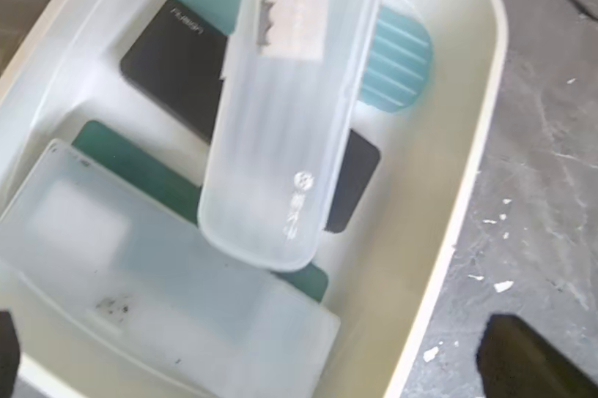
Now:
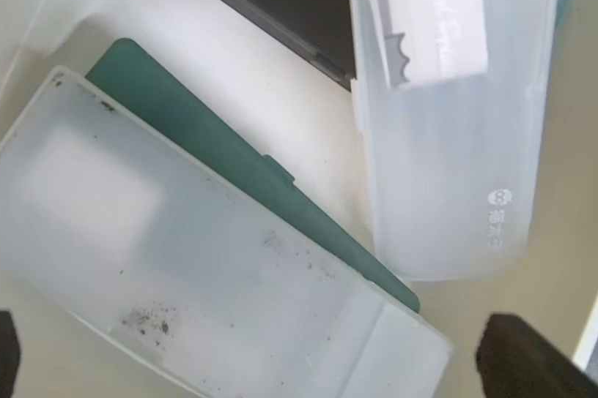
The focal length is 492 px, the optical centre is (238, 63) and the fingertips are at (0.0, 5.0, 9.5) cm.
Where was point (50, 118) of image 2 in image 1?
[50, 175]
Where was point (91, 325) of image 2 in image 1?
[73, 318]
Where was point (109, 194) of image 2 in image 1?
[92, 225]
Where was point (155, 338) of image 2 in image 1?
[119, 316]
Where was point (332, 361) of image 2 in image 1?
[246, 333]
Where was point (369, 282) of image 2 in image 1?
[273, 275]
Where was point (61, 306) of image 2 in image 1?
[57, 298]
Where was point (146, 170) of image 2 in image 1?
[116, 207]
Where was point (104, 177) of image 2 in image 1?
[88, 213]
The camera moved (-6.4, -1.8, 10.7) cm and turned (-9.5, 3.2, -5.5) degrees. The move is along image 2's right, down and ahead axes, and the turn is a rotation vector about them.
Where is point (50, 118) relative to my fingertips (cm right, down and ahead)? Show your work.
In image 1: (50, 175)
Lens distortion: small, but non-square pixels can throw off triangulation
Depth ≈ 19.1 cm
Right of the camera = (x - centre x) × depth / focal length = (50 - 238) × 19.1 / 492 = -7.3 cm
Down from the camera = (y - centre y) × depth / focal length = (118 - 63) × 19.1 / 492 = 2.1 cm
From the fingertips = (right, down, depth) - fingertips = (-7.3, 2.1, 19.1) - (0.0, 5.0, 9.5) = (-7.3, -2.9, 9.6) cm
If I closed now, would that point be between the fingertips? no
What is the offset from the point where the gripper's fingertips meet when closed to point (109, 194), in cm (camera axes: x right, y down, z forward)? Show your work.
In image 1: (92, 225)
Lens distortion: small, but non-square pixels can throw off triangulation
Depth ≈ 19.4 cm
Right of the camera ≈ -5.1 cm
Down from the camera ≈ 4.8 cm
From the fingertips = (right, down, depth) - fingertips = (-5.1, 4.8, 19.4) - (0.0, 5.0, 9.5) = (-5.1, -0.2, 9.9) cm
If I closed now, would that point be between the fingertips? no
